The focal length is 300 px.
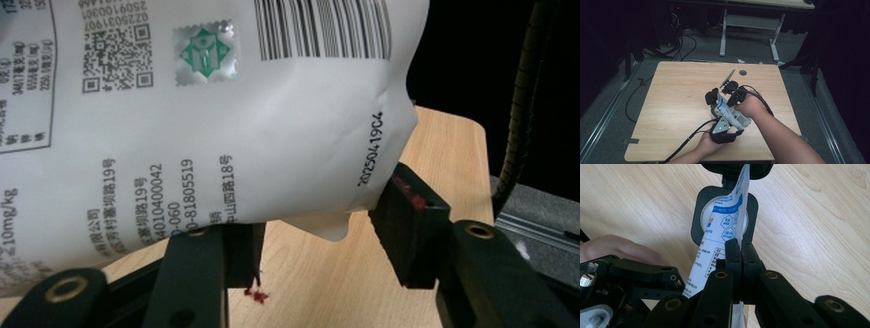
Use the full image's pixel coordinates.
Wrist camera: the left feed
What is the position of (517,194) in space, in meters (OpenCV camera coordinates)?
(0.925, 0.124, 1.198)

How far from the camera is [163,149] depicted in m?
0.06

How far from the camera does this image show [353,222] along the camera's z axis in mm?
222

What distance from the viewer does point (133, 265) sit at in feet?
0.60

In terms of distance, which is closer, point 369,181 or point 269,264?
point 369,181

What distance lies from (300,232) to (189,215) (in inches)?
6.15

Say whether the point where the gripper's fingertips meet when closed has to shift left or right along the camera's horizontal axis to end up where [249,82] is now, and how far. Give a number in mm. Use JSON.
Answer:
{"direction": "left", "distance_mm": 18}

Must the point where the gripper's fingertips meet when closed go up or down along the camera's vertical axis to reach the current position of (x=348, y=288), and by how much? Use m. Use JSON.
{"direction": "down", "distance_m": 0.068}

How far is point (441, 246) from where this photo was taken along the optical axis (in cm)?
7.0

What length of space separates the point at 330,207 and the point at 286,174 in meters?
0.02

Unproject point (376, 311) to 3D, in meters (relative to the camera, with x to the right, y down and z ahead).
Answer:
(0.050, 0.084, 0.170)

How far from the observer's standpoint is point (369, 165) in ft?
0.23

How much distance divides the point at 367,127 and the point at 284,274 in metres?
0.14

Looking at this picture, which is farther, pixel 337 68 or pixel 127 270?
pixel 127 270

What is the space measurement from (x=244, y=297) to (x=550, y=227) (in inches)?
52.34

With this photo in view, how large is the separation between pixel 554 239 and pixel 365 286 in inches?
48.30

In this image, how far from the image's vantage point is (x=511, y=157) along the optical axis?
0.827ft

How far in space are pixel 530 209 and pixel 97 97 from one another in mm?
1453

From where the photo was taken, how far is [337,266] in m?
0.19

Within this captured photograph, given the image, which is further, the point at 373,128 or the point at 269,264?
the point at 269,264

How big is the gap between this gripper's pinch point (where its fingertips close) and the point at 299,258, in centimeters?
9.7

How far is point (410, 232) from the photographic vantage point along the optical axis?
2.77 inches

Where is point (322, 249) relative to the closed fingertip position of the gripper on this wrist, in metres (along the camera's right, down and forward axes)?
(0.012, 0.050, 0.088)

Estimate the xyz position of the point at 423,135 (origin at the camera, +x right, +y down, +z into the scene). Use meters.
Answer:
(0.147, -0.031, 0.327)

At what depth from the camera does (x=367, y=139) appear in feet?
0.22
